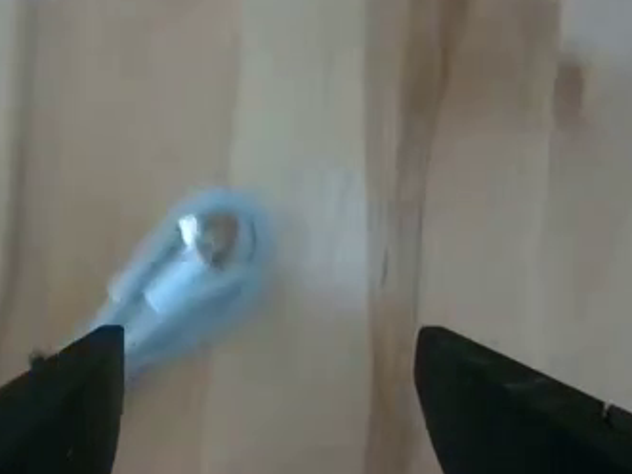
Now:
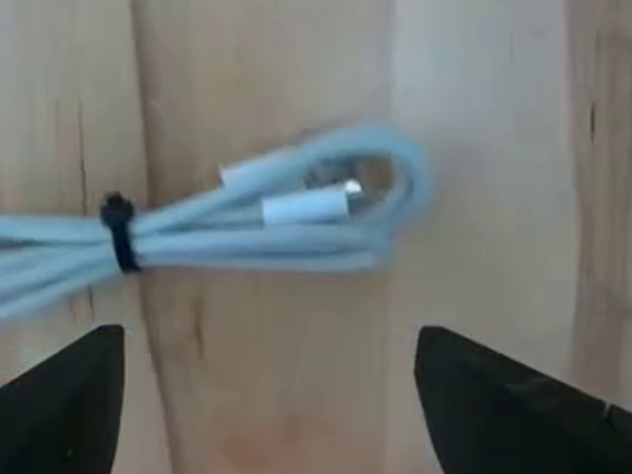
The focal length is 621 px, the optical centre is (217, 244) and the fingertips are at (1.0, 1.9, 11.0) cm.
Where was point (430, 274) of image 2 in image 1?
[246, 380]
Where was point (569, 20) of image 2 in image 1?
[368, 184]
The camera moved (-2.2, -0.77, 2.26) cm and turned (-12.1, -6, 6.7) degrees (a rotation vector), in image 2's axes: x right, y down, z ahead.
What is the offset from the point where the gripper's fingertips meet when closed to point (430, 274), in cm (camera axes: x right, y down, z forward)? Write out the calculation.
In image 1: (246, 380)
Lens distortion: small
Corrected for the turn = (246, 380) rotated by (12.1, 6, -6.7) degrees = (318, 240)
Parallax in x = 318 - 430 = -112 px
Pixels from centre = 318 - 217 = 101 px
Depth = (focal length * move right - pixels from centre * move ahead) / parallax = (621 * (-2.2) - 101 * 2.26) / (-112) = (-1366.2 - 228.26) / (-112) = -1594.46 / (-112) = 14.2 cm
Right of the camera = (x - centre x) * depth / focal length = (430 - 217) * 14.2 / 621 = 4.9 cm
Down from the camera = (y - centre y) * depth / focal length = (274 - 244) * 14.2 / 621 = 0.7 cm
Offset = (right, down, depth) - fingertips = (4.9, 0.7, 14.2) - (1.0, 1.9, 11.0) = (3.9, -1.2, 3.2) cm
Between the fingers? no
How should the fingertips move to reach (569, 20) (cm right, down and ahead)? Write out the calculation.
In image 1: (368, 184)
Lens distortion: small
Corrected for the turn = (368, 184) rotated by (12.1, 6, -6.7) degrees = (431, 20)
Parallax in x = 431 - 569 = -138 px
Pixels from centre = 431 - 217 = 214 px
Depth = (focal length * move right - pixels from centre * move ahead) / parallax = (621 * (-2.2) - 214 * 2.26) / (-138) = (-1366.2 - 483.64) / (-138) = -1849.84 / (-138) = 13.4 cm
Right of the camera = (x - centre x) * depth / focal length = (569 - 217) * 13.4 / 621 = 7.6 cm
Down from the camera = (y - centre y) * depth / focal length = (20 - 244) * 13.4 / 621 = -4.8 cm
Offset = (right, down, depth) - fingertips = (7.6, -4.8, 13.4) - (1.0, 1.9, 11.0) = (6.6, -6.7, 2.4) cm
Between the fingers? no
